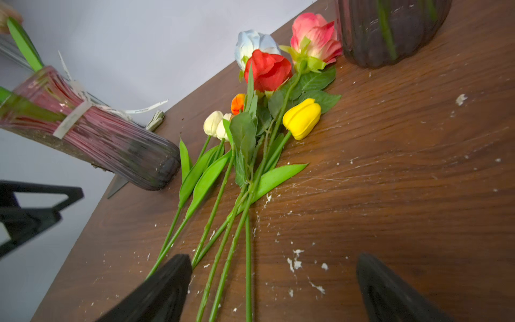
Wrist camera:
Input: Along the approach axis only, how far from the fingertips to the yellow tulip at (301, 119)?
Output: about 139 mm
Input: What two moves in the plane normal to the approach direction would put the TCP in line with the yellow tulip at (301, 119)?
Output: right by 39 mm, up by 37 mm
